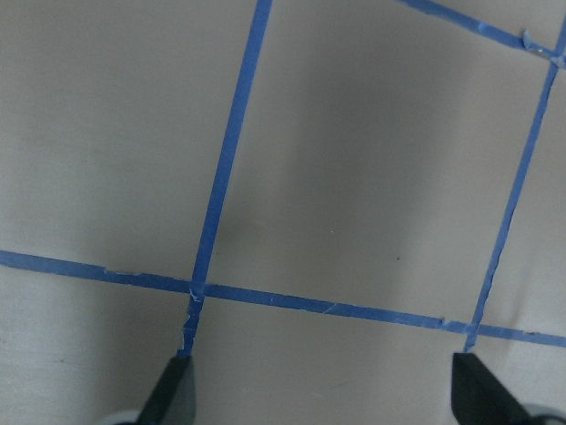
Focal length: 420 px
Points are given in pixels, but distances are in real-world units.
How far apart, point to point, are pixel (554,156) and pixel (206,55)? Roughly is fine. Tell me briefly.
Somewhere around 30 cm.
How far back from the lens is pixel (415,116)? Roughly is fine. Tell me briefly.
It's about 32 cm away.
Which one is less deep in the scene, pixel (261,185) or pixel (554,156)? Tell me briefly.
Pixel (261,185), I think.
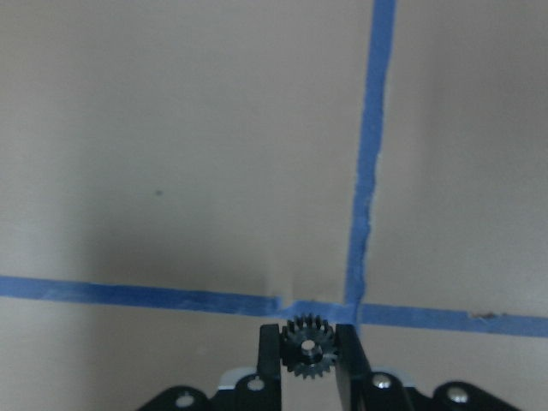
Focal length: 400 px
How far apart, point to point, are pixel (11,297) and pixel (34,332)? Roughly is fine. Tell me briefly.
Somewhere around 2 cm.
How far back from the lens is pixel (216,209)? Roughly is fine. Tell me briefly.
It's about 18 cm away.
